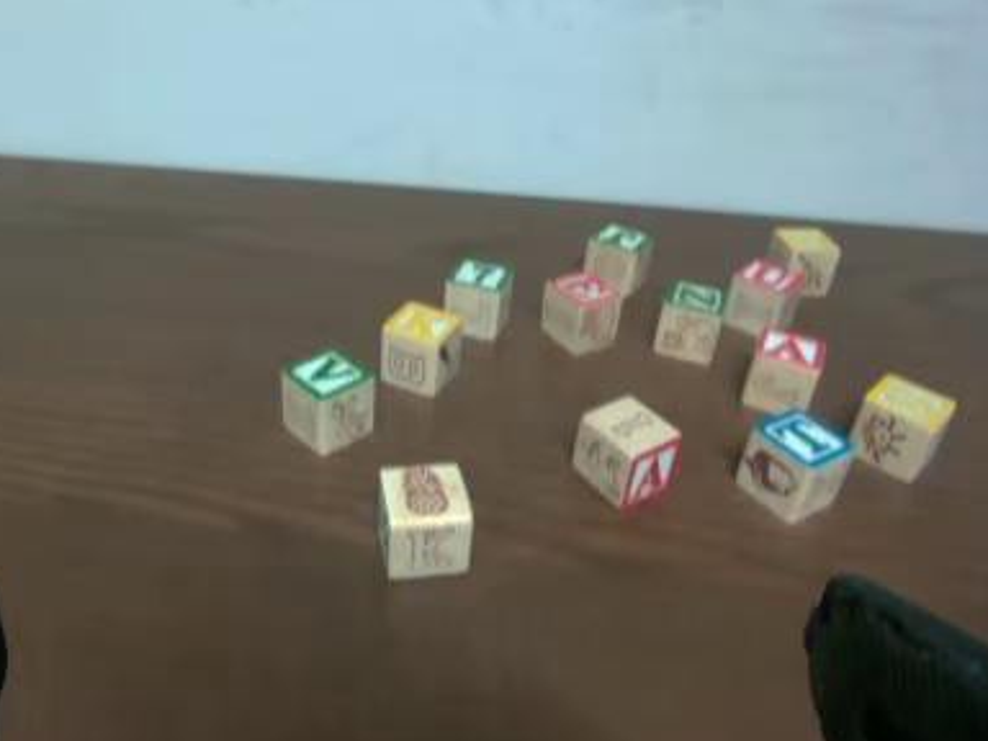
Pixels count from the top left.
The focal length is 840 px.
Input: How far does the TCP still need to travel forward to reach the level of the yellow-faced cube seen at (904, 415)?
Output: 23.3 centimetres
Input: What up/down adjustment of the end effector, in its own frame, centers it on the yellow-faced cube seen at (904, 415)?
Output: down by 11.7 centimetres
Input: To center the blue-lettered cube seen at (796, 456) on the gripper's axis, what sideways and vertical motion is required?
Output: right by 15.8 centimetres, down by 11.7 centimetres
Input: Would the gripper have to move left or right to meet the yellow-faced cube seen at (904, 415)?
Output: right
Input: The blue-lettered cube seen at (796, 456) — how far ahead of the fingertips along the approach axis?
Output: 20.4 centimetres
